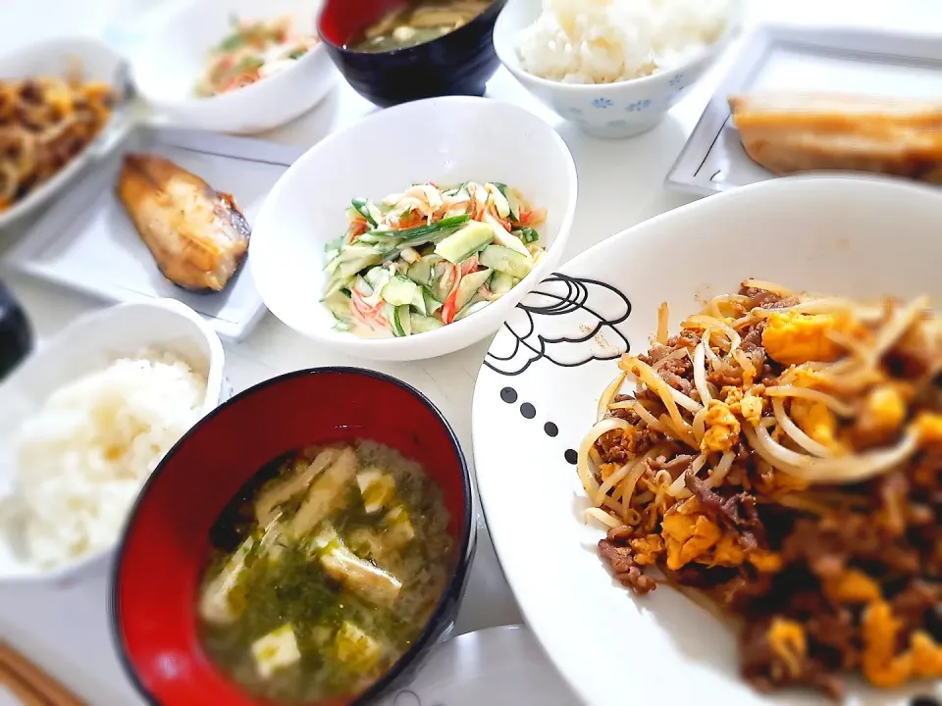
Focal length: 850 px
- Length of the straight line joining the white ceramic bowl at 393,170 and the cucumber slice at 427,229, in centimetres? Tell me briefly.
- Somewhere around 6.1 centimeters.
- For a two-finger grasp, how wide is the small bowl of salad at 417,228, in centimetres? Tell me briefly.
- Probably around 14.6 centimeters.
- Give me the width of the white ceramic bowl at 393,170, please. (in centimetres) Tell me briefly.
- Around 15.2 centimeters across.
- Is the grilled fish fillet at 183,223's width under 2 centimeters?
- nope
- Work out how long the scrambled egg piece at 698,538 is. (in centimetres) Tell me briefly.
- It's 3.1 centimeters long.
